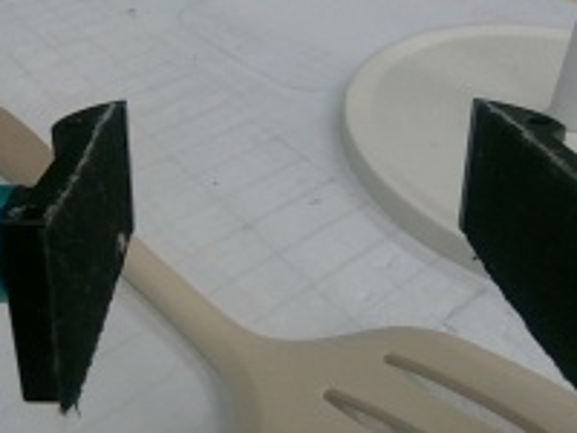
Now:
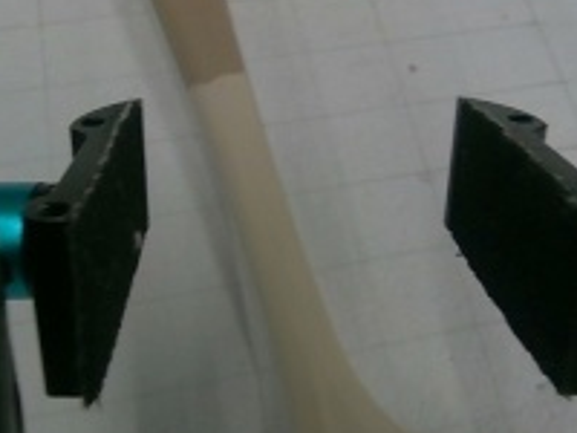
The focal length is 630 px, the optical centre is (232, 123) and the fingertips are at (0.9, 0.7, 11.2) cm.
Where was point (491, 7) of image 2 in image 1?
[247, 139]
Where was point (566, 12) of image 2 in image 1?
[290, 128]
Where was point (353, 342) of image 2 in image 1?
[248, 323]
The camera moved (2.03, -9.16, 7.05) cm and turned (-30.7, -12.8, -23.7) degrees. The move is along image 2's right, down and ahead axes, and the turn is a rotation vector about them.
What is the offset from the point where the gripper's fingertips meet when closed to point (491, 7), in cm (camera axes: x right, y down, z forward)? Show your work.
Match in image 1: (247, 139)
Lens distortion: small
Corrected for the turn = (247, 139) rotated by (30.7, 12.8, 23.7) degrees = (472, -186)
Shift in y = -186 - 7 = -193 px
Pixels from centre = -186 - 123 = -309 px
Depth = (focal length · move down - pixels from centre · move ahead) / shift = (630 · (-9.16) - (-309) · 7.05) / (-193) = (-5770.8 - (-2178.45)) / (-193) = -3592.35 / (-193) = 18.6 cm
Right of the camera = (x - centre x) · depth / focal length = (491 - 232) · 18.6 / 630 = 7.6 cm
Down from the camera = (y - centre y) · depth / focal length = (7 - 123) · 18.6 / 630 = -3.4 cm
From the fingertips = (right, down, depth) - fingertips = (7.6, -3.4, 18.6) - (0.9, 0.7, 11.2) = (6.7, -4.1, 7.4) cm
Would the fingertips close on that exact spot? no
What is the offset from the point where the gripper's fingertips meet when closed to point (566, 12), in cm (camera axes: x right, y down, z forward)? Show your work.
Match in image 1: (290, 128)
Lens distortion: small
Corrected for the turn = (290, 128) rotated by (30.7, 12.8, 23.7) degrees = (527, -180)
Shift in y = -180 - 12 = -192 px
Pixels from centre = -180 - 123 = -303 px
Depth = (focal length · move down - pixels from centre · move ahead) / shift = (630 · (-9.16) - (-303) · 7.05) / (-192) = (-5770.8 - (-2136.15)) / (-192) = -3634.65 / (-192) = 18.9 cm
Right of the camera = (x - centre x) · depth / focal length = (566 - 232) · 18.9 / 630 = 10.0 cm
Down from the camera = (y - centre y) · depth / focal length = (12 - 123) · 18.9 / 630 = -3.3 cm
From the fingertips = (right, down, depth) - fingertips = (10.0, -3.3, 18.9) - (0.9, 0.7, 11.2) = (9.1, -4.0, 7.7) cm
Would the fingertips close on that exact spot? no
